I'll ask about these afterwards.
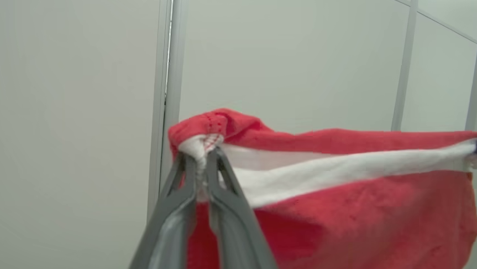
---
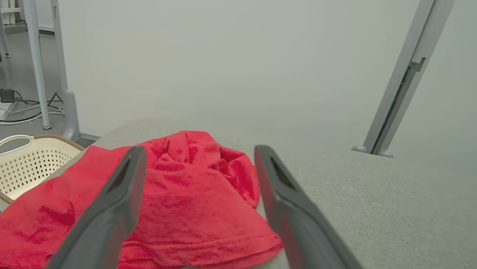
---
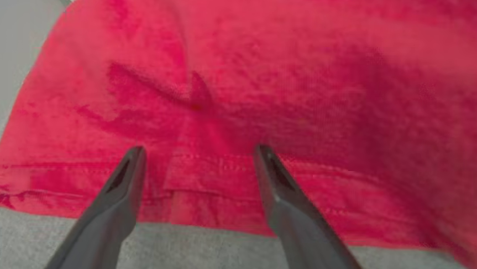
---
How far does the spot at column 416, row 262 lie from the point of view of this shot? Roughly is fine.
The z-distance from the camera to the spot at column 416, row 262 is 10 cm.
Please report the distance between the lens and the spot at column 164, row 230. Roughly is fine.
The camera depth at the spot at column 164, row 230 is 11 cm.
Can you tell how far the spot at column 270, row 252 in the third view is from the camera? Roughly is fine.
Looking through the camera, the spot at column 270, row 252 in the third view is about 10 cm away.
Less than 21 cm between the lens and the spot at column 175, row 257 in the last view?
yes
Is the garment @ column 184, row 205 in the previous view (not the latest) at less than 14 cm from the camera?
no
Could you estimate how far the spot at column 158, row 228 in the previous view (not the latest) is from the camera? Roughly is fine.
Along the camera's viewing axis, the spot at column 158, row 228 in the previous view (not the latest) is 21 cm out.
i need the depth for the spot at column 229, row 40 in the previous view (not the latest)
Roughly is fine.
The distance from the camera to the spot at column 229, row 40 in the previous view (not the latest) is 74 cm.
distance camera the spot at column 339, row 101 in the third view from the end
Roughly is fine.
The estimated depth of the spot at column 339, row 101 in the third view from the end from the camera is 108 cm.
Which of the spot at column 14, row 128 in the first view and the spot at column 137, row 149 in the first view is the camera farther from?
Checking the spot at column 14, row 128 in the first view against the spot at column 137, row 149 in the first view, the farther from the camera turns out to be the spot at column 137, row 149 in the first view.
